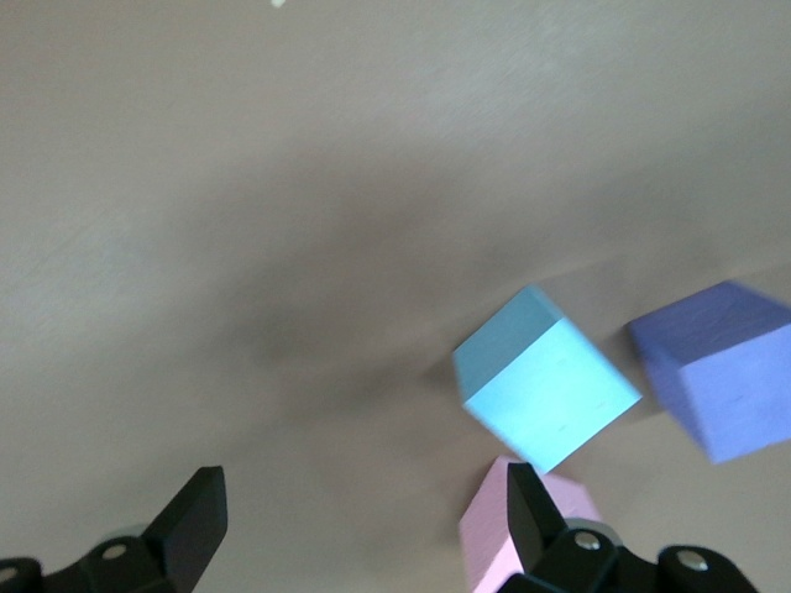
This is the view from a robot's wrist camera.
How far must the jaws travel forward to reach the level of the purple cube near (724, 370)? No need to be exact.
roughly 6 cm
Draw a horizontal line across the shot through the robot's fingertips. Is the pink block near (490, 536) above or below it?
below
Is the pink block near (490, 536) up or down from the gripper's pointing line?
down
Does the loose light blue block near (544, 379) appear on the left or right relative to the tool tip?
right
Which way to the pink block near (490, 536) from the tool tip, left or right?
right
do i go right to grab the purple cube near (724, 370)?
yes
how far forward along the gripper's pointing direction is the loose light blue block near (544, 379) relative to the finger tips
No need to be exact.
roughly 6 cm
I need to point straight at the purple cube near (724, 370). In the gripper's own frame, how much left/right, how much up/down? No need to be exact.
right 16 cm; up 2 cm
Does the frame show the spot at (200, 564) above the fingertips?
no
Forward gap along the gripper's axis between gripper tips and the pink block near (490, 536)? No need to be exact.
roughly 10 cm
